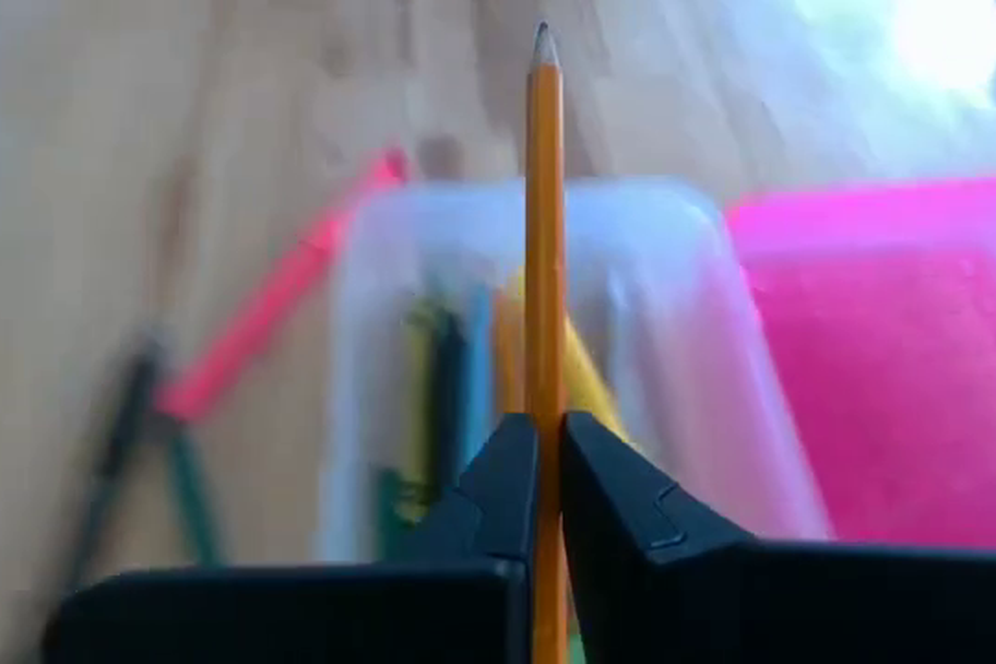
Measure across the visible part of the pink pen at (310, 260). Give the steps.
Actual span ≈ 13.8 cm
Endpoints: (172, 415), (405, 155)
Apparent span = √((405 - 172)² + (415 - 155)²) = 349 px
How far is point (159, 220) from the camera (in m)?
0.232
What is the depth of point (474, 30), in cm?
30.5
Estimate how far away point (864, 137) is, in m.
0.295
